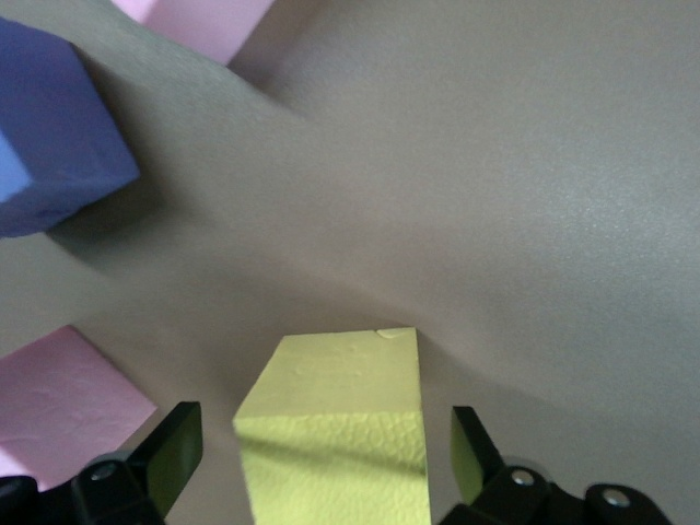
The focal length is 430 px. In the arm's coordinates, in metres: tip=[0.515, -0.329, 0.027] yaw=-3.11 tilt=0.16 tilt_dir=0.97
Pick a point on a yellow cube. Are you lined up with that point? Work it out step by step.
Yellow cube: pixel (334, 421)
Where the gripper would land: (326, 427)
Gap right in the picture ≈ 0.008 m
Gap up in the picture ≈ 0.024 m
Picture right, in the arm's axes = (cos(yaw), sin(yaw)) = (cos(-3.11), sin(-3.11)) = (-1.000, -0.032)
Picture up, in the arm's axes = (-sin(yaw), cos(yaw)) = (0.032, -1.000)
Move = gap right × picture right + gap up × picture up = 0.008 × (-1.000, -0.032) + 0.024 × (0.032, -1.000) = (-0.007, -0.024) m
New position = tip + move = (0.515, -0.329) + (-0.007, -0.024) = (0.508, -0.353) m
Distance to move = √((-0.007)² + (-0.024)²) = 0.025 m
Lined up (within 0.02 m)? 0.025 ≥ 0.02, so no
